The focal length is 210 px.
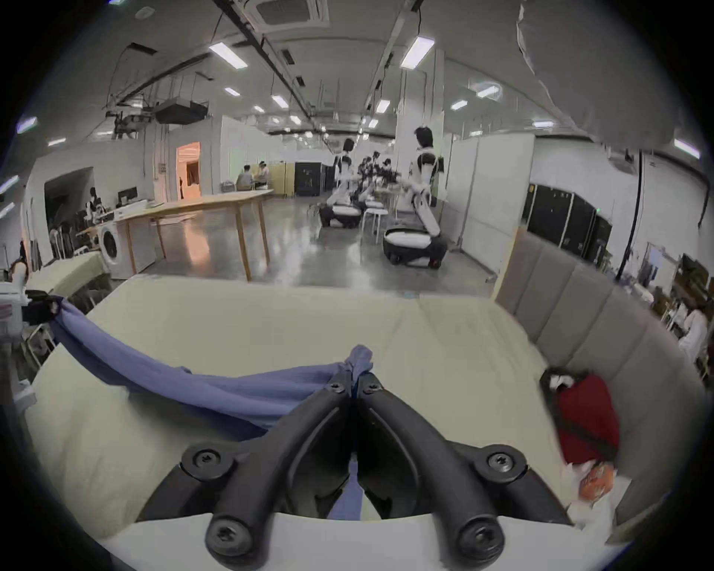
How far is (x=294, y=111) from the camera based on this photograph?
5613mm

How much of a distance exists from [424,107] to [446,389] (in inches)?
238.93

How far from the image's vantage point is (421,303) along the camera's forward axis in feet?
2.615

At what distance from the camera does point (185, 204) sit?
1.324 meters

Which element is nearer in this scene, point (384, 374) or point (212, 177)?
point (384, 374)

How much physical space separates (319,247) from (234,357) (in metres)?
2.293

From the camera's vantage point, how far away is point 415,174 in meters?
1.945

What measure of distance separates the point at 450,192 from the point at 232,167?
656.9cm

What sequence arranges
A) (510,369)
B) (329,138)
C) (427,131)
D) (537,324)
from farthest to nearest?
(329,138) > (427,131) > (537,324) > (510,369)

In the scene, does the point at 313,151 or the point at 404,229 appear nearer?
the point at 404,229

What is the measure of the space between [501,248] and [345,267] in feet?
5.976

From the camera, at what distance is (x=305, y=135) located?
19.724 ft

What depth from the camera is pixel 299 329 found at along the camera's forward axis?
61.3 cm

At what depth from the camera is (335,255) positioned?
2419mm

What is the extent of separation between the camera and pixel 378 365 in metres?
0.513

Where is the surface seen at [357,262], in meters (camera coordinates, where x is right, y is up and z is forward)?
(0.001, 0.256, 2.292)

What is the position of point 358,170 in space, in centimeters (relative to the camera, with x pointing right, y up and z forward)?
(2.0, 195.5, 325.7)

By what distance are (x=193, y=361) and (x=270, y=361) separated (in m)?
0.225

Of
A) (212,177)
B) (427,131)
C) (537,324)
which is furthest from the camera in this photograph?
(212,177)

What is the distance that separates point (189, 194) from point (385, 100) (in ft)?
22.819

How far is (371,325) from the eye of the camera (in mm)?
660

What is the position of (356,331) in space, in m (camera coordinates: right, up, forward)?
(-0.003, -0.138, 0.628)

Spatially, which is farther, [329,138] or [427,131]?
[329,138]
